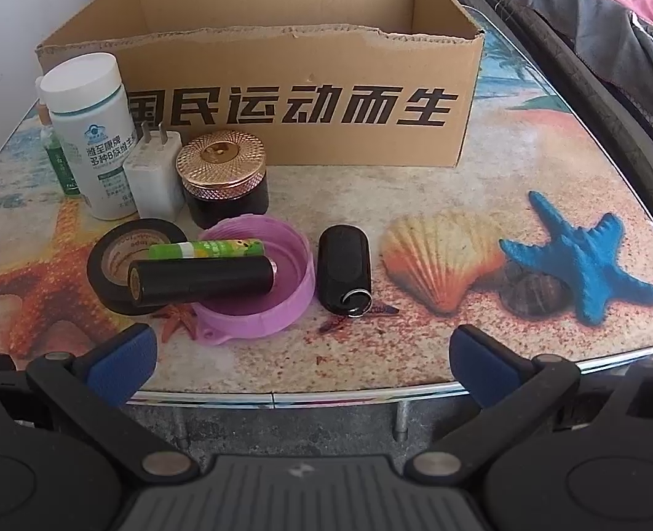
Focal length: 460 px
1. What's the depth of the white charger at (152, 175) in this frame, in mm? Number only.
271
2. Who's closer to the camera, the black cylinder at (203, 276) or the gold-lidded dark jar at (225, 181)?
black cylinder
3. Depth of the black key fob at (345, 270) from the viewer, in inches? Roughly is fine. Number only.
10
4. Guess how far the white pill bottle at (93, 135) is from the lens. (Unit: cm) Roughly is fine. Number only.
25
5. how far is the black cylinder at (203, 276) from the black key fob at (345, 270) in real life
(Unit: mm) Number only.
80
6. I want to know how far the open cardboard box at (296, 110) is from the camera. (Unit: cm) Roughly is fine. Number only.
30
